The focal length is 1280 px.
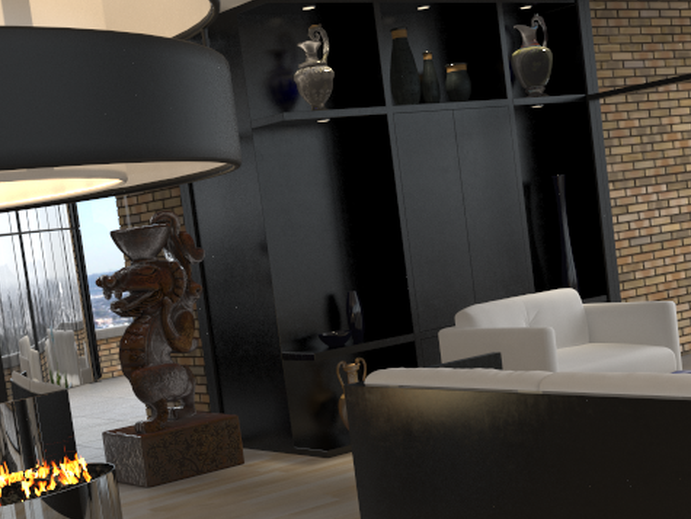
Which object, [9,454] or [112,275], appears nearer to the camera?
[9,454]

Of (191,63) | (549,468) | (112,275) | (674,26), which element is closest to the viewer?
(191,63)

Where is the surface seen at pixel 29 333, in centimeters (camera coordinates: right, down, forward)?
(-114, 27, 465)

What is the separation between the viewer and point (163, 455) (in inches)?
293

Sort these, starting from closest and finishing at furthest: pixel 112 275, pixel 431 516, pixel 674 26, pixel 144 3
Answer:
pixel 144 3
pixel 431 516
pixel 112 275
pixel 674 26

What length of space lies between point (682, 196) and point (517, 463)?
15.6 feet

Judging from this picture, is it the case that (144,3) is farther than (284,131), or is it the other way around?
(284,131)

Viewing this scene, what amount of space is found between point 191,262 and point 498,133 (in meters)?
2.23

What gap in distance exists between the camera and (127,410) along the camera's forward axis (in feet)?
26.8

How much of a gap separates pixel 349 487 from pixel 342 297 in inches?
69.6

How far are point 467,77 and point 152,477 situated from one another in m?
3.32

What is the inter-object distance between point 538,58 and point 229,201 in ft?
7.89

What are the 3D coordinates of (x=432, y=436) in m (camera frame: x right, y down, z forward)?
(0.31, 0.64, 4.60)

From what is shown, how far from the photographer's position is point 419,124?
8.15m

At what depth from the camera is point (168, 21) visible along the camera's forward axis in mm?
932

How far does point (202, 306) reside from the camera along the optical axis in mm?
8504

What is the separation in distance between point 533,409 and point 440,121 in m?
4.31

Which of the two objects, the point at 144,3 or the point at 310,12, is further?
the point at 310,12

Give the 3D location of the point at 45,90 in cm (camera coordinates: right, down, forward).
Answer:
(-14, -8, 60)

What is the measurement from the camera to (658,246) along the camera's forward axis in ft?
28.8

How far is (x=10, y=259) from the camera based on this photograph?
182 inches

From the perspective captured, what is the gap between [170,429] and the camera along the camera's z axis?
750cm

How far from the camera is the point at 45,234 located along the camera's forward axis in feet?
15.6
